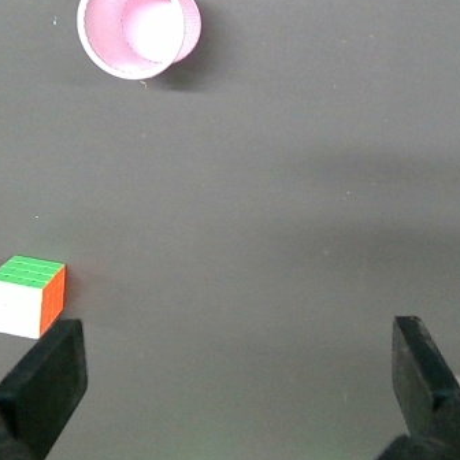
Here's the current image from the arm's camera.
offset fingertips→the pink cup near (x=137, y=19), gripper frame, all three axes
Left 4.9 in, up 6.3 in, forward 14.8 in.
